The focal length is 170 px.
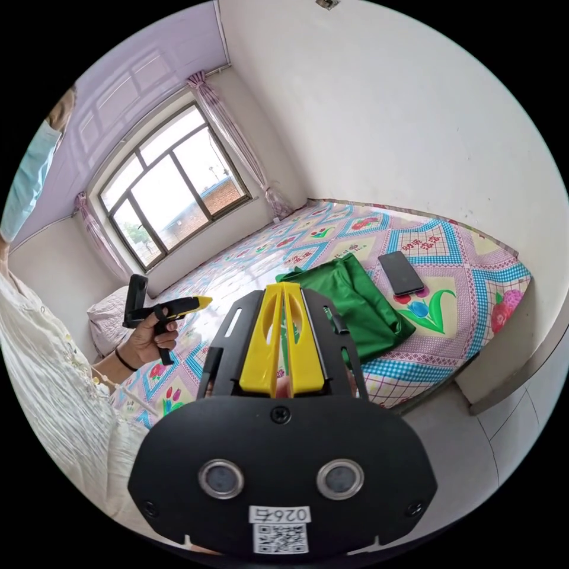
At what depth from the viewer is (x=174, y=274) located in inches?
98.10

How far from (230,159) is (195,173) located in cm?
60.1

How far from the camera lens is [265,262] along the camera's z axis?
1.119 meters

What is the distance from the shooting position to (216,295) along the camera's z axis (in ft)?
3.525

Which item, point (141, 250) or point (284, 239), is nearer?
point (284, 239)

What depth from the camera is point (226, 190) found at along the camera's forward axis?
2265 mm

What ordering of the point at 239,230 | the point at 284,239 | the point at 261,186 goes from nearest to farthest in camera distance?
the point at 284,239 → the point at 261,186 → the point at 239,230

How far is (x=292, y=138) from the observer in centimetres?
135.9

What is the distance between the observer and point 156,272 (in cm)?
240.2

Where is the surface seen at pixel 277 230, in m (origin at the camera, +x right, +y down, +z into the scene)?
(-0.091, -0.634, 1.772)

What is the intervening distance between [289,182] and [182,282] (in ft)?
6.991

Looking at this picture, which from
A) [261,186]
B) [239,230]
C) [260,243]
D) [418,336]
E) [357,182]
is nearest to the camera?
[418,336]

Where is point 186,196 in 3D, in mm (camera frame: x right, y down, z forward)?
(-1590, -1475, 2171)

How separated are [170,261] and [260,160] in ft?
6.845

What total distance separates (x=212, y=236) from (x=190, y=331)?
190.7 centimetres

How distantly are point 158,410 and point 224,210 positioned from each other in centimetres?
261.0

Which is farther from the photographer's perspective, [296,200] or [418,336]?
[296,200]

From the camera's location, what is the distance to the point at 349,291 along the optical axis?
1.568 feet

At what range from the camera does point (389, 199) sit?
0.723 m

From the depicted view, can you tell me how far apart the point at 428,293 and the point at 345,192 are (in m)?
1.109

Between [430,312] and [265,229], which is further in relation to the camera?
[265,229]

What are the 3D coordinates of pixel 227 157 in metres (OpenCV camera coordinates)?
(-0.858, -1.914, 1.913)

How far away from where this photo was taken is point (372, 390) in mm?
280
